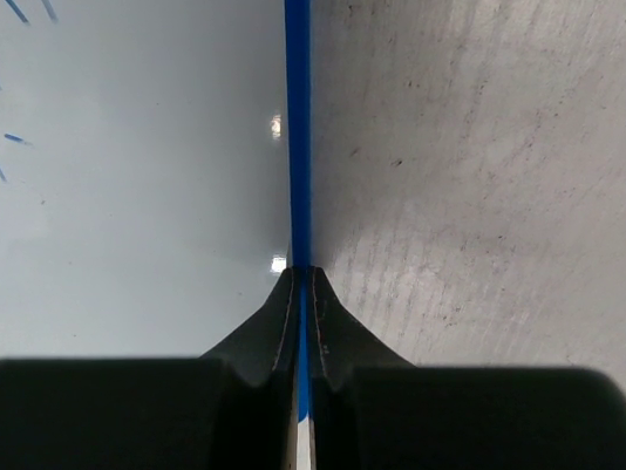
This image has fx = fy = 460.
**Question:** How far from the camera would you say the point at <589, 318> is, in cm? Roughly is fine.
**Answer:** Roughly 15 centimetres.

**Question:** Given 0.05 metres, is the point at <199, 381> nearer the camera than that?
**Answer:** Yes.

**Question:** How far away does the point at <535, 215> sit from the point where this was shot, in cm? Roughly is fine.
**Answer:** Roughly 13 centimetres.

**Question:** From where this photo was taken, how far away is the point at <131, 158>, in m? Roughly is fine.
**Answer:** Roughly 0.14 metres.

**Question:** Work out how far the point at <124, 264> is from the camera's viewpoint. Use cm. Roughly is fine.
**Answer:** Roughly 16 centimetres.

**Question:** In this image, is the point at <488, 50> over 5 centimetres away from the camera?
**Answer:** Yes.

